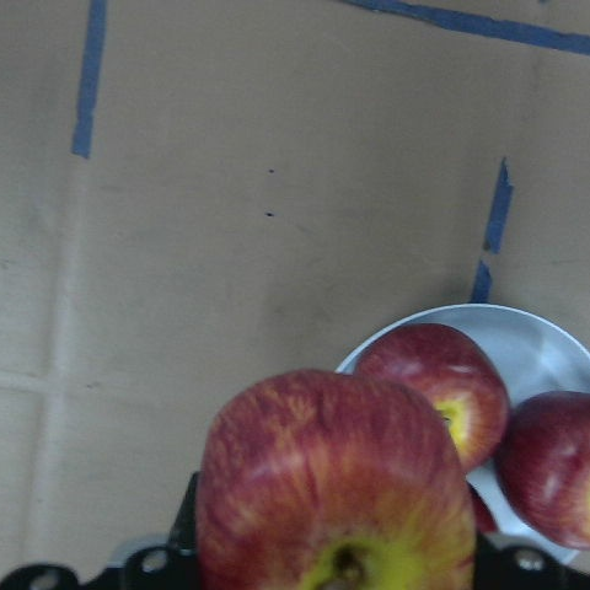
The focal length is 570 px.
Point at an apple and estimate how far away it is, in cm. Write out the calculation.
Location: (331, 488)
Edge pixels: (199, 479), (464, 479)
Size in the image = 464 − 199 = 265 px
Physical size ≈ 5.9 cm
Distance from the camera = focal length × physical size ÷ size in the image = 570 × 5.9 ÷ 265 = 12.7 cm
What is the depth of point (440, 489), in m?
0.121
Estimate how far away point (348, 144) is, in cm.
31.1
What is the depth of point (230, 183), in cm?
31.4
